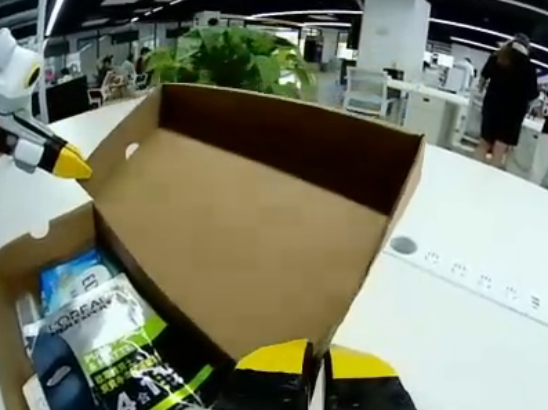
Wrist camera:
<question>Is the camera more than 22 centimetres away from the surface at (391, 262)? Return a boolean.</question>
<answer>True</answer>
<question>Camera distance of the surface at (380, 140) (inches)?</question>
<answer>Around 7.1 inches.</answer>
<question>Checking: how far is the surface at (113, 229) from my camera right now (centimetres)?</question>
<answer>Around 24.9 centimetres.</answer>
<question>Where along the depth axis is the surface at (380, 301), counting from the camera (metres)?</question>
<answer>Around 0.293 metres.</answer>
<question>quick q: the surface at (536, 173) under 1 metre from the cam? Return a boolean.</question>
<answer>False</answer>
